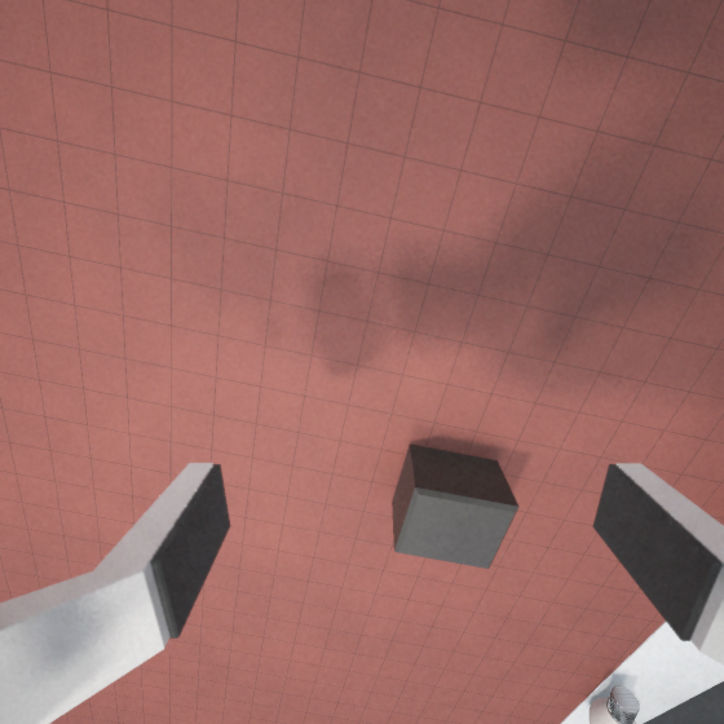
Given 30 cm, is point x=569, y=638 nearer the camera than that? Yes.
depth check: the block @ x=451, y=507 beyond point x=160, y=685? No.
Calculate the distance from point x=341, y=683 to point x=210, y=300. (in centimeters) Close to 22.7 cm.
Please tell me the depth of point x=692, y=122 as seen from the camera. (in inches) Around 3.9 in.
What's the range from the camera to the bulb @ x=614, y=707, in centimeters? It's 18.3 cm away.
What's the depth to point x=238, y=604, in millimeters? Around 185 mm.
